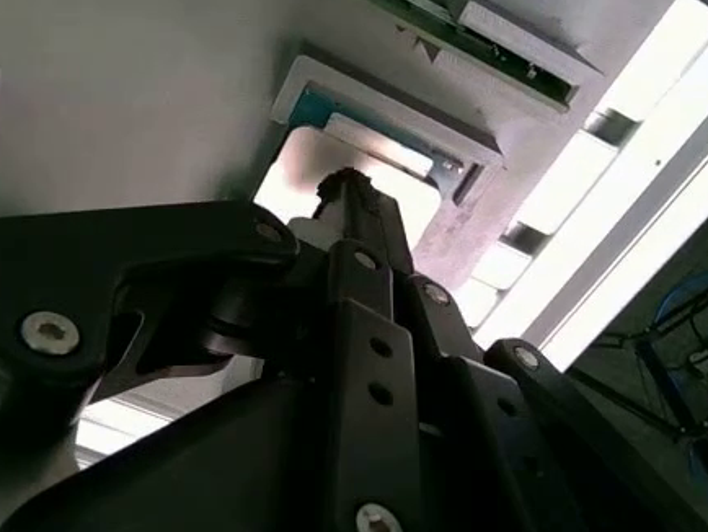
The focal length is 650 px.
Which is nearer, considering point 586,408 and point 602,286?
point 586,408

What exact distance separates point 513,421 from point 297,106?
0.303 ft

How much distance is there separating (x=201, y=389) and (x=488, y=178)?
0.126 m

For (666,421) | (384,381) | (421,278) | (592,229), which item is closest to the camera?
(384,381)

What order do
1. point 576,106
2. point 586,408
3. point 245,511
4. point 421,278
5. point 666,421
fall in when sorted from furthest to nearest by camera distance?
1. point 666,421
2. point 576,106
3. point 421,278
4. point 586,408
5. point 245,511

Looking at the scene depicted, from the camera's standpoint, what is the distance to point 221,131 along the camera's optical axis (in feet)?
0.562

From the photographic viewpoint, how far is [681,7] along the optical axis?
162mm

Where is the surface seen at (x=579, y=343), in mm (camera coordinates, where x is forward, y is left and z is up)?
(220, -75, -26)

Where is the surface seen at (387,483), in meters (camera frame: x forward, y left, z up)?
(0.073, -0.004, -0.024)

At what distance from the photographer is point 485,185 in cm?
17.0

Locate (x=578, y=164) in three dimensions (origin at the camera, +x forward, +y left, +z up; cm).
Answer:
(18.5, -6.3, 2.9)

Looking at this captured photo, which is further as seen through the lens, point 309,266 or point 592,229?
point 592,229

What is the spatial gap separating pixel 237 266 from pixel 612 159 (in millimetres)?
124

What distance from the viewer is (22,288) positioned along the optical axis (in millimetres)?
77

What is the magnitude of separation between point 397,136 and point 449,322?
5.6 centimetres

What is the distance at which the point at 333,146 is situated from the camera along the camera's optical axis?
0.158 meters

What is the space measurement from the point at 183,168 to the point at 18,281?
10.4cm

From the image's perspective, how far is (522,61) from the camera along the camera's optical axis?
0.484 ft

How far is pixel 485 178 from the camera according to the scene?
0.551 ft

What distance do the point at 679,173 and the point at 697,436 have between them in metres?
0.894

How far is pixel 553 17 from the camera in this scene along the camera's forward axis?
0.157 metres

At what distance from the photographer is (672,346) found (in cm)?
127.2

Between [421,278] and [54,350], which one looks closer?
[54,350]
